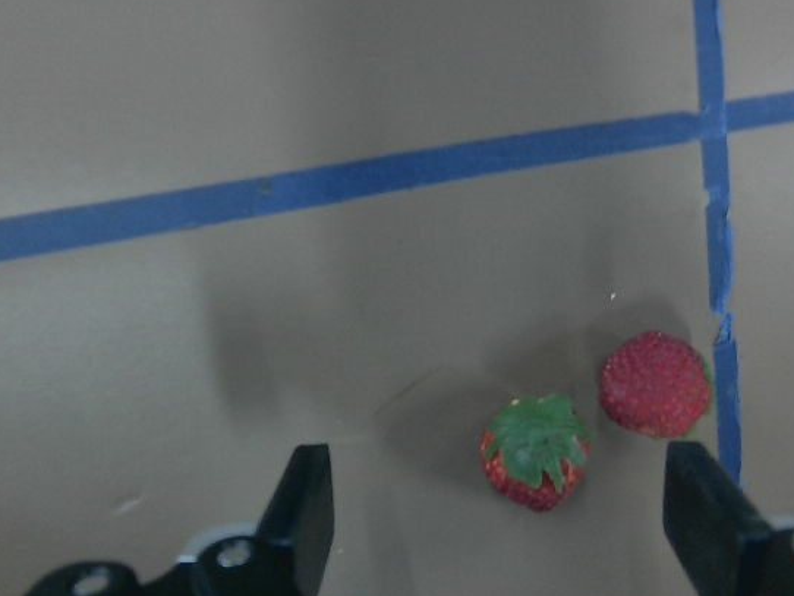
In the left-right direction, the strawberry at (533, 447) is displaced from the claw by 1 centimeter right.
